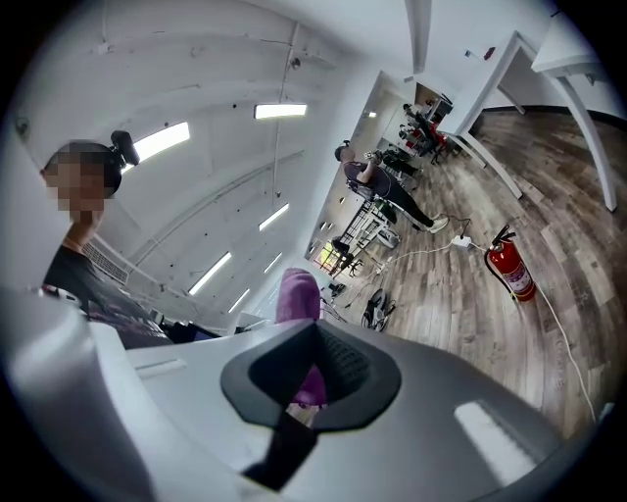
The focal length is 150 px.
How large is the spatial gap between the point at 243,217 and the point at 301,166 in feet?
7.99

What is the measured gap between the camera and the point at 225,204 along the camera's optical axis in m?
3.10

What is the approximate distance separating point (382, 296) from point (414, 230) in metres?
1.32

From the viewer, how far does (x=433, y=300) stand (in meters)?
1.07

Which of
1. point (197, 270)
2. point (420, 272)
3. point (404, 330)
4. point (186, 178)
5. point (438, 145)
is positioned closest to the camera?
point (404, 330)

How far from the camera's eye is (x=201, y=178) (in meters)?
2.02

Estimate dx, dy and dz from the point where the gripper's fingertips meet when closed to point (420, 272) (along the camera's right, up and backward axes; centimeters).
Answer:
(121.2, -23.8, -140.4)

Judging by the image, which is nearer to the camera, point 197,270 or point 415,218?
point 415,218

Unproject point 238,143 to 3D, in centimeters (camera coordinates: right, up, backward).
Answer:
(-142.9, 188.3, -218.9)

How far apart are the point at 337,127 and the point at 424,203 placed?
273.1cm

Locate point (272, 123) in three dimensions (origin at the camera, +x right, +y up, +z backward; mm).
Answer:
(-909, 2548, -2453)

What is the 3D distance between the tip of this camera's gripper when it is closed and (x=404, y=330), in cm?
154.2

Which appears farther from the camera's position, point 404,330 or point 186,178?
point 186,178

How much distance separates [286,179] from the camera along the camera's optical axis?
170.52 inches

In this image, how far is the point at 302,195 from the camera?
5353 mm

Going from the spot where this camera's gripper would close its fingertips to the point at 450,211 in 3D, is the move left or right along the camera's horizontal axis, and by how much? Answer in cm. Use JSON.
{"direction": "right", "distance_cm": 173.5}

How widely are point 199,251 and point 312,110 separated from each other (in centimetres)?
452.9

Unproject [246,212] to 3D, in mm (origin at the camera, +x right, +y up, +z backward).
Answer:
(-2013, 993, -3928)

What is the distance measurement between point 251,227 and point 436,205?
4852 mm

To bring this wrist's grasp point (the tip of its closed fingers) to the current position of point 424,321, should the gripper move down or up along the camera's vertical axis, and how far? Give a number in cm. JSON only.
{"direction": "down", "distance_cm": 57.8}

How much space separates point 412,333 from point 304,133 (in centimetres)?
471.7

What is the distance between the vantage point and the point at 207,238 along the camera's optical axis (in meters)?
3.15

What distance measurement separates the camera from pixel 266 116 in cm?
163.8

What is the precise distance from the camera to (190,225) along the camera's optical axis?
2.50m

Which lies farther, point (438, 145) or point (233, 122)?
point (438, 145)

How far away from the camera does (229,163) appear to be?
232.8 centimetres

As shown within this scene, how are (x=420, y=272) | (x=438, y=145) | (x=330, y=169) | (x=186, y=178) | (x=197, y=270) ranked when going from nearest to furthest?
(x=420, y=272)
(x=186, y=178)
(x=438, y=145)
(x=197, y=270)
(x=330, y=169)
